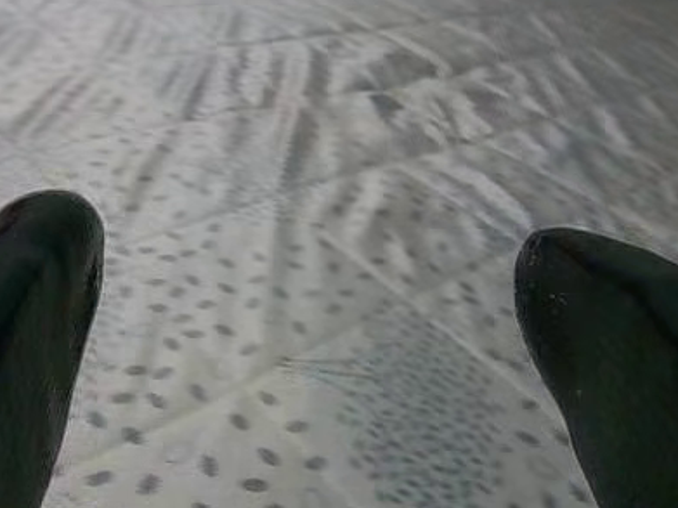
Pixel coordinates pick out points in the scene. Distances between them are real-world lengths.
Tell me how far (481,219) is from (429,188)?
0.120 ft

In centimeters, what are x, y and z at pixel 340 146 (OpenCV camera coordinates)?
(0.1, -6.8, 44.6)

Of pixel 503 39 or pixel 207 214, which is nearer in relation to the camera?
pixel 207 214

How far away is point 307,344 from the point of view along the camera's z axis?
0.30 metres

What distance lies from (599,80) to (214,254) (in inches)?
18.67

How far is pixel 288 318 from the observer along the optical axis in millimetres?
307

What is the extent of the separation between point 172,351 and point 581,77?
521mm

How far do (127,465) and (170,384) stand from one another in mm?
38

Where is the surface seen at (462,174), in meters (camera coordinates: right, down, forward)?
(0.076, -0.050, 0.449)

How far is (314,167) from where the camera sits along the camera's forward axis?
1.369ft

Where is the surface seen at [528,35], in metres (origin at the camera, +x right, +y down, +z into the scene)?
(0.195, -0.227, 0.736)

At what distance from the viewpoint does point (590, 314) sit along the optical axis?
3.46 inches

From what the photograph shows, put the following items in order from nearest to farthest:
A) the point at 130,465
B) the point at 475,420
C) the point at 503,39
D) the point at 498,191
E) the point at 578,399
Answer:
1. the point at 578,399
2. the point at 130,465
3. the point at 475,420
4. the point at 498,191
5. the point at 503,39

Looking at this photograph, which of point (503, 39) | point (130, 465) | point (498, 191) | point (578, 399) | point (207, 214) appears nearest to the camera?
point (578, 399)

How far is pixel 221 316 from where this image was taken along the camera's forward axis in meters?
0.30

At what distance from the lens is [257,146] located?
42.3 cm

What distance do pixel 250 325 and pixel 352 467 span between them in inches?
2.96

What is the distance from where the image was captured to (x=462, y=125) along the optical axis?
20.11 inches

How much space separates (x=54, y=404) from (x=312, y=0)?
656 millimetres

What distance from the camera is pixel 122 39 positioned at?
51.4cm

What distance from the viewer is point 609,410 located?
8.3 cm

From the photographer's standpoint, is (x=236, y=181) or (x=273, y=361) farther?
(x=236, y=181)

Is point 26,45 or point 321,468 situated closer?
point 321,468
